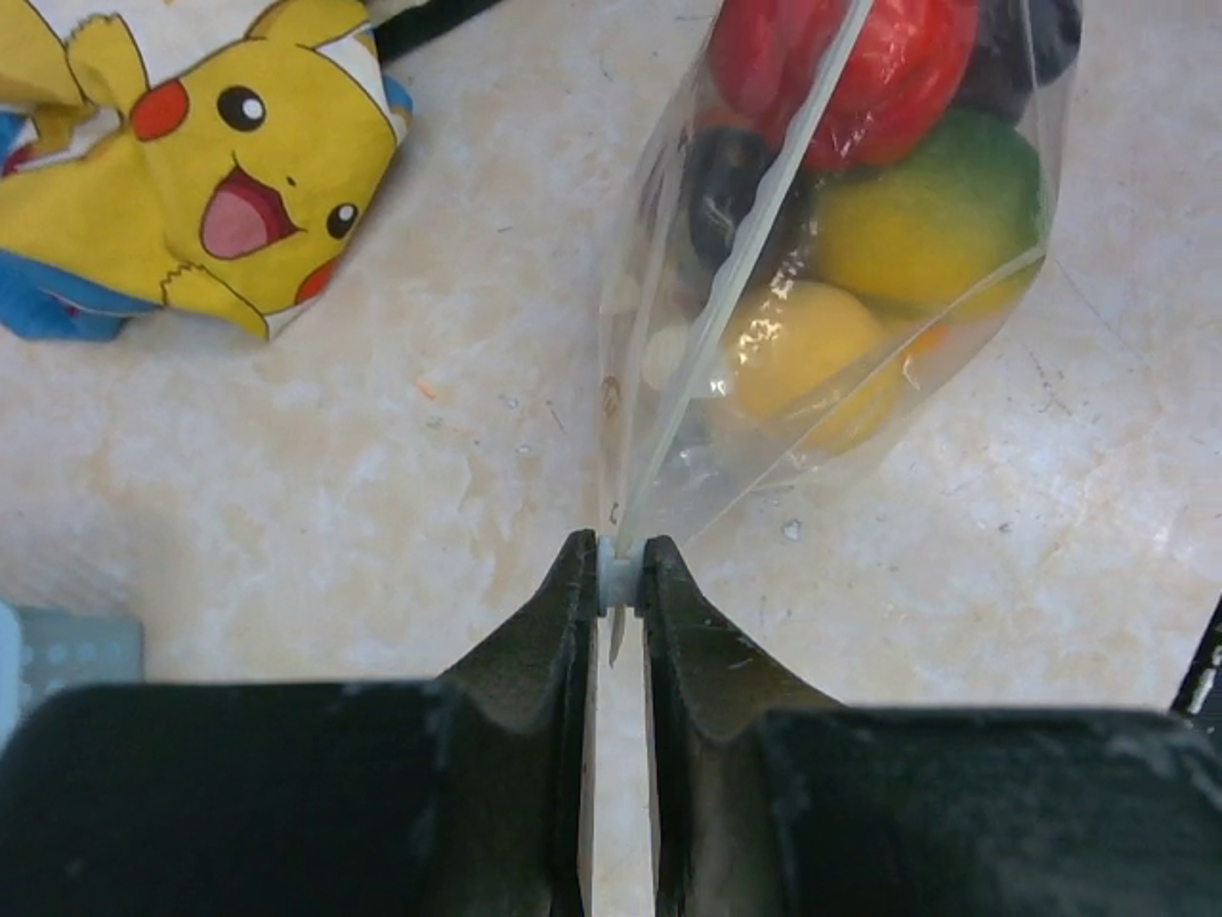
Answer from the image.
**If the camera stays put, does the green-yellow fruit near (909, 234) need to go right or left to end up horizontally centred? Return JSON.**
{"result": "left"}

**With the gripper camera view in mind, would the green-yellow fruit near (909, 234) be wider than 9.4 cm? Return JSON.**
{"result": false}

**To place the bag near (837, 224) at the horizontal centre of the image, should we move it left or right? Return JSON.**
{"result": "left"}

